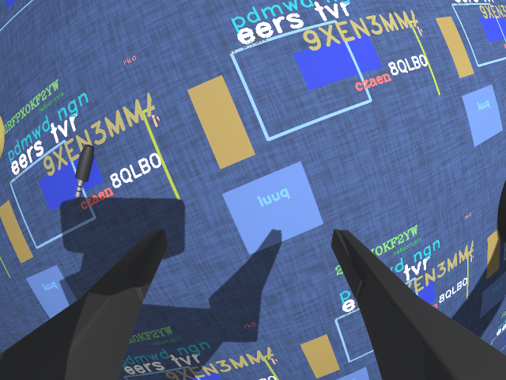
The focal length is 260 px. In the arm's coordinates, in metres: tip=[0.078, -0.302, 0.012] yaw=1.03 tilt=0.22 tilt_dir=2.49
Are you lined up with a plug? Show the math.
Plug: at (84, 166)
Spot straight below the gripper: (246, 207)
Error right in the image ≈ -0.108 m
Error up in the image ≈ 0.028 m
Image right, in the arm's axes = (cos(yaw), sin(yaw)) = (cos(1.03), sin(1.03)) = (0.515, 0.857)
Image up, in the arm's axes = (-sin(yaw), cos(yaw)) = (-0.857, 0.515)
Move = error right × image right + error up × image up = -0.108 × (0.515, 0.857) + 0.028 × (-0.857, 0.515) = (-0.080, -0.078) m
New position = tip + move = (0.078, -0.302) + (-0.080, -0.078) = (-0.002, -0.380) m
Distance to move = √((-0.080)² + (-0.078)²) = 0.112 m
Lined up (within 0.02 m)? 0.112 ≥ 0.02, so no
